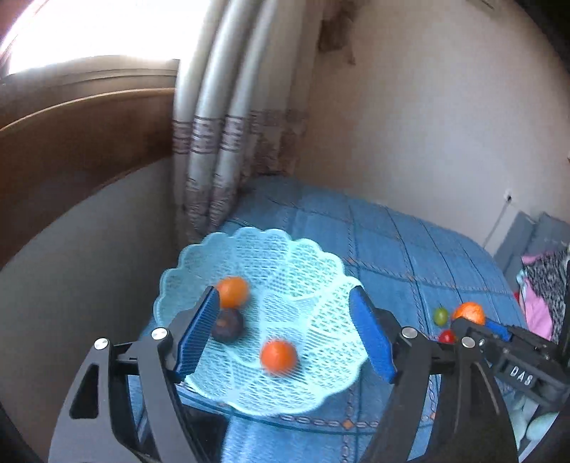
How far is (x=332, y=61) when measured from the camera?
0.850m

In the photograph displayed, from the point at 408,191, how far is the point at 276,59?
40.83 inches

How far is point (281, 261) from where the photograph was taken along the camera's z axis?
11.47 inches

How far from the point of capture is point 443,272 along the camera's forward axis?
1.267 ft

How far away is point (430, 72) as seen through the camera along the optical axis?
73.7 centimetres

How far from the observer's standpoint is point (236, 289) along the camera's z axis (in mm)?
232

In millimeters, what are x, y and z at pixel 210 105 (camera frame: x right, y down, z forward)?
(-91, -160, 231)

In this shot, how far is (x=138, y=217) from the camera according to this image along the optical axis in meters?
0.278

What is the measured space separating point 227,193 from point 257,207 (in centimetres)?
10.6

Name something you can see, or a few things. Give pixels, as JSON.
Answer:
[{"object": "lace bowl", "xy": [313, 256]}]

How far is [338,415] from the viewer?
6.28 inches

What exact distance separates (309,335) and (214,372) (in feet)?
0.386

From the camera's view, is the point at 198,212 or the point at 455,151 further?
the point at 455,151

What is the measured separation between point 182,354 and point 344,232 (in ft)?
1.291

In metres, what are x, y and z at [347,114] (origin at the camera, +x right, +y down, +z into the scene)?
(0.329, -0.617, 0.988)

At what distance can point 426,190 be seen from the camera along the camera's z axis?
42.37 inches

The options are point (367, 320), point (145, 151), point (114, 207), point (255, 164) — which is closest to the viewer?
point (367, 320)
